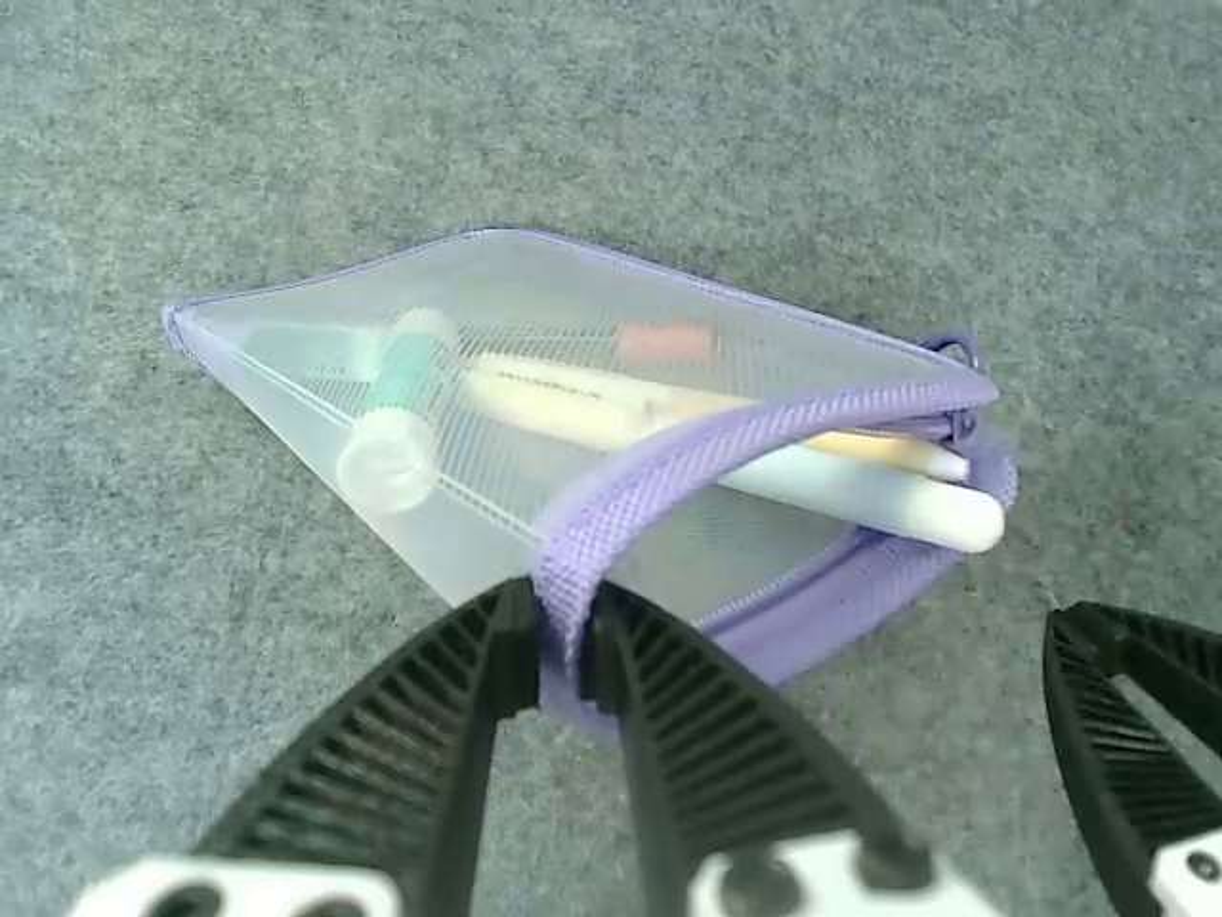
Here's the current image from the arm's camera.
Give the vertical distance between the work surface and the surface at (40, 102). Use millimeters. Its height is 0 mm.
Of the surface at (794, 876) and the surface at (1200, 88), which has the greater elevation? It's the surface at (794, 876).
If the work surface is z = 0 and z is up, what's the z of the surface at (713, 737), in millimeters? It's 216 mm up.
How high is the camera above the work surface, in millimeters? The camera is at 308 mm.
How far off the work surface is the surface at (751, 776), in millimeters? It's 222 mm up.
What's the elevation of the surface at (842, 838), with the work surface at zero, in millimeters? It's 232 mm up.
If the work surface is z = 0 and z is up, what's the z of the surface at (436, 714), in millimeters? Its height is 205 mm.
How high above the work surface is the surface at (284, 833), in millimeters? It's 220 mm up.
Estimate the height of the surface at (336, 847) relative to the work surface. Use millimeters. It's 222 mm up.
